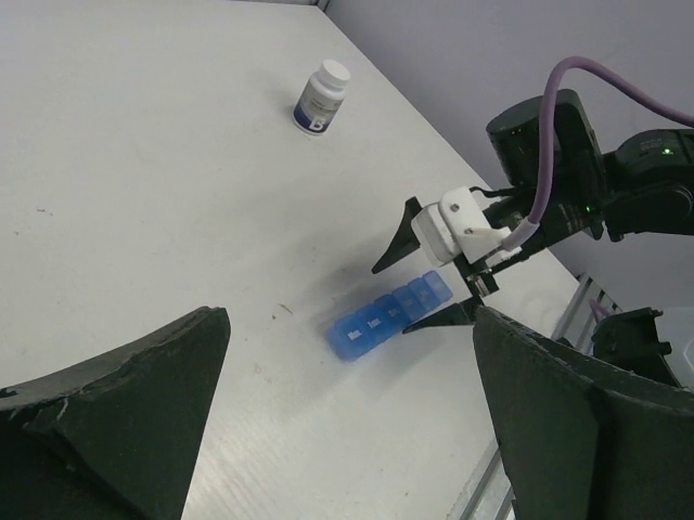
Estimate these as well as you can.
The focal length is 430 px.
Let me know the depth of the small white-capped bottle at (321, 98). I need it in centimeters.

53 centimeters

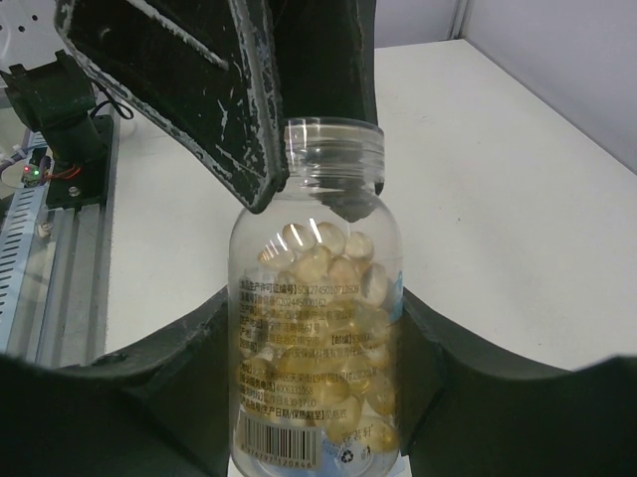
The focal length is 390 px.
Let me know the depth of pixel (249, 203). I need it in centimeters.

9 centimeters

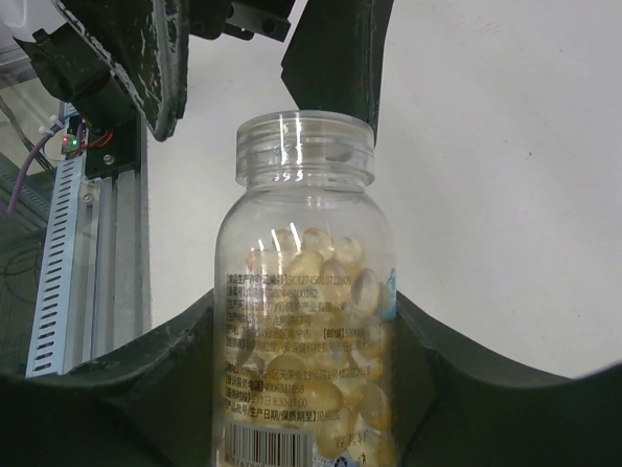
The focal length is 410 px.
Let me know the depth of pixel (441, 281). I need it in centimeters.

36 centimeters

